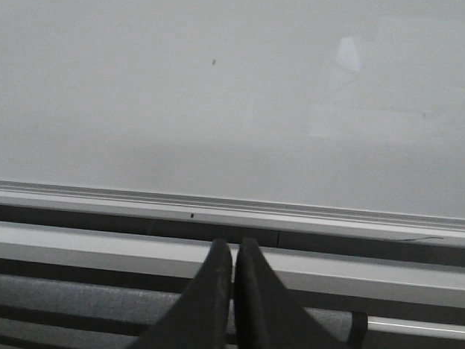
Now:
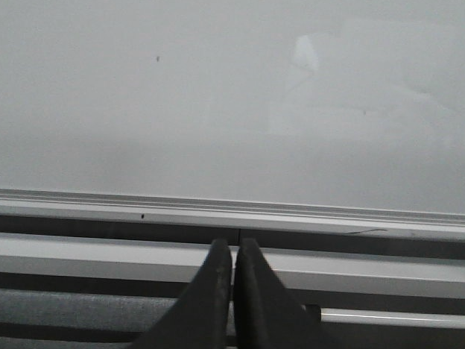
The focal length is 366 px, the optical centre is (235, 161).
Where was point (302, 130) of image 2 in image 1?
[346, 134]
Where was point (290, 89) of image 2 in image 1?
[333, 92]
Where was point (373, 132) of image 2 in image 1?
[423, 136]
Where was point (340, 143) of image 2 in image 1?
[386, 148]
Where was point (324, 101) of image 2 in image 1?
[369, 103]
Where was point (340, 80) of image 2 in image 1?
[387, 82]
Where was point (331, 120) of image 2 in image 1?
[376, 124]
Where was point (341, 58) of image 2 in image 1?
[388, 58]
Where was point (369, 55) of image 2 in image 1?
[419, 55]
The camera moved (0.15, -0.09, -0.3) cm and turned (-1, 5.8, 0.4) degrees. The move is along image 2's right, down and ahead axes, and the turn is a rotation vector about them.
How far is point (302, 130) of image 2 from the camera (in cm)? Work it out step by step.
Same point in image 1: (346, 134)
Lens distortion: small
With the camera's turn undone = (346, 134) rotated by (1, -5.8, -0.4) degrees = (307, 128)
Shift in x = 307 - 302 = 5 px, too small to triangulate
Depth: about 22.0 cm
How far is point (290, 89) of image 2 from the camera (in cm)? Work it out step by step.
Same point in image 1: (333, 92)
Lens distortion: small
With the camera's turn undone = (333, 92) rotated by (1, -5.8, -0.4) degrees = (294, 86)
Shift in x = 294 - 290 = 4 px, too small to triangulate
Depth: about 20.6 cm
